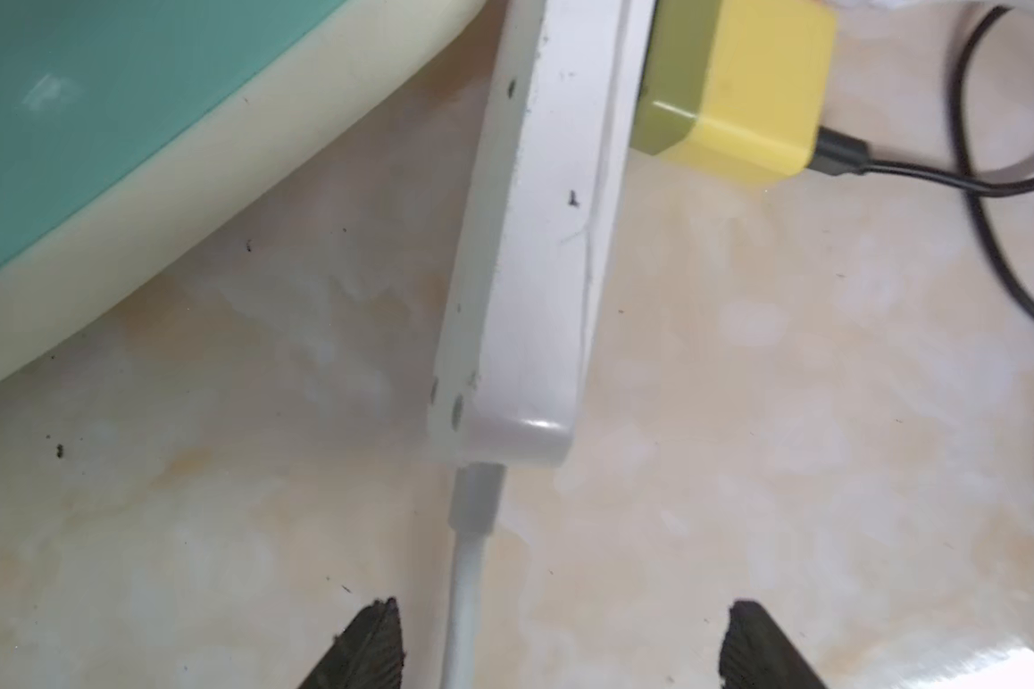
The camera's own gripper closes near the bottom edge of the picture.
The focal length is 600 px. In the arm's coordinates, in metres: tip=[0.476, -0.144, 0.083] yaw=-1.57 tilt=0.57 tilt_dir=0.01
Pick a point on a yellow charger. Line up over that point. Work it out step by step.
Yellow charger: pixel (739, 44)
Where the gripper would land: (555, 533)
Gap right in the image ≈ 0.042 m
Gap up in the image ≈ 0.109 m
Image right, in the arm's axes = (cos(yaw), sin(yaw)) = (cos(-1.57), sin(-1.57)) = (0.001, -1.000)
Image up, in the arm's axes = (-sin(yaw), cos(yaw)) = (1.000, 0.001)
Move = gap right × image right + gap up × image up = 0.042 × (0.001, -1.000) + 0.109 × (1.000, 0.001) = (0.109, -0.042) m
New position = tip + move = (0.476, -0.144) + (0.109, -0.042) = (0.585, -0.186) m
Distance to move = √(0.109² + (-0.042)²) = 0.117 m
Lined up to begin with (within 0.02 m)? 0.117 ≥ 0.02, so no
